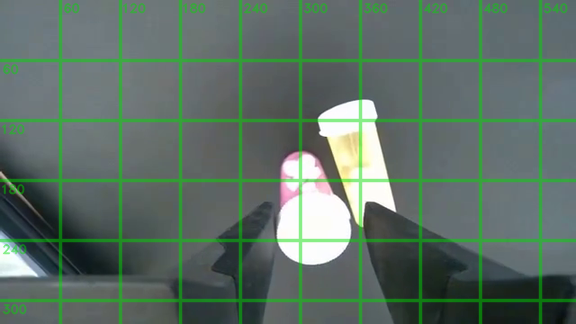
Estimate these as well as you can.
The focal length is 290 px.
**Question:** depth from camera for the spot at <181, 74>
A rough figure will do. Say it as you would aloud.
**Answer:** one hundred thirty-six millimetres

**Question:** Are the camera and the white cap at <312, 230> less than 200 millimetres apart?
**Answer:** yes

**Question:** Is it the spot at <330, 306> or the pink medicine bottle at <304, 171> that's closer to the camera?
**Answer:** the pink medicine bottle at <304, 171>

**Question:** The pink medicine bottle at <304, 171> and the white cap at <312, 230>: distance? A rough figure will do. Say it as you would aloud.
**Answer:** thirty-four millimetres

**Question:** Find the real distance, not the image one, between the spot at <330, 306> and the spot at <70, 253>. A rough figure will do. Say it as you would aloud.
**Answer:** one hundred sixty-two millimetres

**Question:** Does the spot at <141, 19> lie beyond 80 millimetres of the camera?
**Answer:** yes

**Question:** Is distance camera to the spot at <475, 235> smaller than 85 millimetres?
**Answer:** no

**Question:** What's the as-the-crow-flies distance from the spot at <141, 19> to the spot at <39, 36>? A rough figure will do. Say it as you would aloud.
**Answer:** forty-six millimetres

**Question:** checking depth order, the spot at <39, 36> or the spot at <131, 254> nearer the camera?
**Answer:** the spot at <39, 36>

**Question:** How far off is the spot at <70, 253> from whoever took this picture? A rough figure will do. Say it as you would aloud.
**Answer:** one hundred sixty-four millimetres

